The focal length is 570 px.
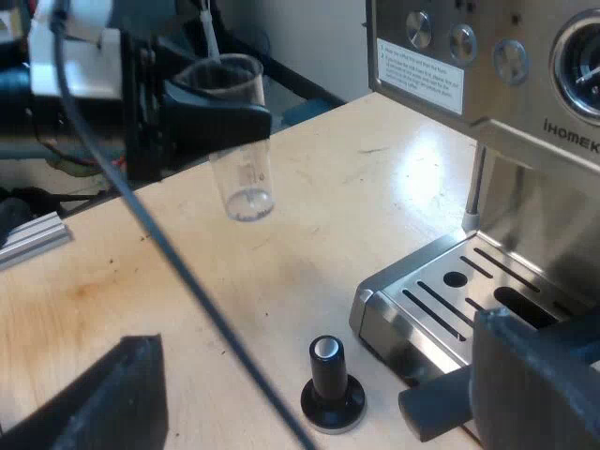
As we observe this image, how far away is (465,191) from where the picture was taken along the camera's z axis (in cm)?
64.2

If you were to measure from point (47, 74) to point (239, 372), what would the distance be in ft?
0.89

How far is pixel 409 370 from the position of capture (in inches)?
17.21

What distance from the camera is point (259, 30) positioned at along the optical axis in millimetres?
2482

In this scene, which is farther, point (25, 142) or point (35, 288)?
point (35, 288)

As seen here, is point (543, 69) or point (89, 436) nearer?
point (89, 436)

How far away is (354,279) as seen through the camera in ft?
1.81

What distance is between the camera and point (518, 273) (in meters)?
0.46

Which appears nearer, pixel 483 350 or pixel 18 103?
pixel 483 350

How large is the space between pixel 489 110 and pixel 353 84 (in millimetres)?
1855

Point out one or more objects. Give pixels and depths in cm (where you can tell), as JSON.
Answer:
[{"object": "measuring glass", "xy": [246, 177]}, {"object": "steel espresso machine", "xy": [510, 89], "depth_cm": 26.5}]

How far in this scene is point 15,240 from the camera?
0.62 m

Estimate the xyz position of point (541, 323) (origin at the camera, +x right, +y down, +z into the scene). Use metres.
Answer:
(0.170, 0.064, 0.421)

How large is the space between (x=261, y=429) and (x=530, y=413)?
37.3cm

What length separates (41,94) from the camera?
33.7 centimetres

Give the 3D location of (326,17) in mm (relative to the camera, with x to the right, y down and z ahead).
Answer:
(64, -765, 2016)

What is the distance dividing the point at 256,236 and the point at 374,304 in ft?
0.67

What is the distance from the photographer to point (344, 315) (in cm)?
51.6
